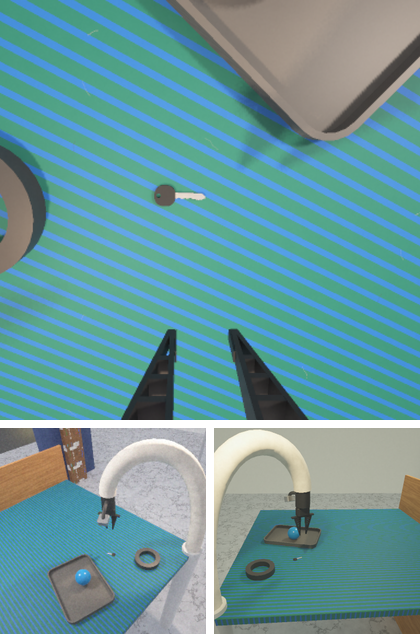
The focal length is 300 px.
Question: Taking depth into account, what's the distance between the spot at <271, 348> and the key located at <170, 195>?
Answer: around 0.185 meters

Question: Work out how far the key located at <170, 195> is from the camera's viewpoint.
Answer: around 0.255 meters

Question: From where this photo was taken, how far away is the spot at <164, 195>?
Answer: around 0.254 meters

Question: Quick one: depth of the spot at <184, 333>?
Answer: around 0.294 meters

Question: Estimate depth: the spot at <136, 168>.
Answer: around 0.249 meters

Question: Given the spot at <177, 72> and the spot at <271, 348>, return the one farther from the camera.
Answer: the spot at <271, 348>

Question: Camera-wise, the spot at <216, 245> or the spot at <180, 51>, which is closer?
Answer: the spot at <180, 51>

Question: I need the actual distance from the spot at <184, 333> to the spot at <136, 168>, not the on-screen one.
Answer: around 0.167 meters

